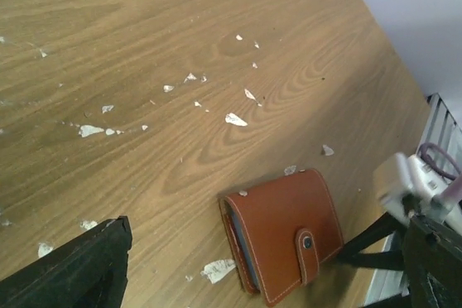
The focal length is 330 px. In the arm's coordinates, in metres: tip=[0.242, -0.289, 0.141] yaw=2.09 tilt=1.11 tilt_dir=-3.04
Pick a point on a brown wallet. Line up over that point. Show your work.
Brown wallet: at (282, 227)
Spot straight below the gripper: (120, 269)
Offset right in the image ≈ 0.109 m
Offset up in the image ≈ 0.035 m
Image right, in the arm's axes = (cos(yaw), sin(yaw)) = (cos(2.09), sin(2.09)) = (-0.496, 0.868)
Image up, in the arm's axes = (-sin(yaw), cos(yaw)) = (-0.868, -0.496)
Move = offset right · image right + offset up · image up = 0.109 · (-0.496, 0.868) + 0.035 · (-0.868, -0.496) = (-0.084, 0.077) m
New position = tip + move = (0.242, -0.289) + (-0.084, 0.077) = (0.158, -0.212) m
Length of the move = √((-0.084)² + 0.077²) = 0.114 m
Lined up to begin with (within 0.02 m)? 0.114 ≥ 0.02, so no
